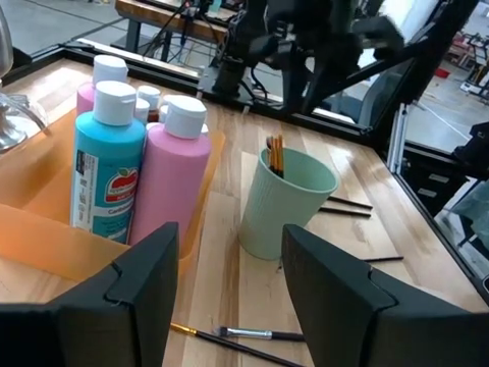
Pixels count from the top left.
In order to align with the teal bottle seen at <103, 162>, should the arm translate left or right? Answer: left
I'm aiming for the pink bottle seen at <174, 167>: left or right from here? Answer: left
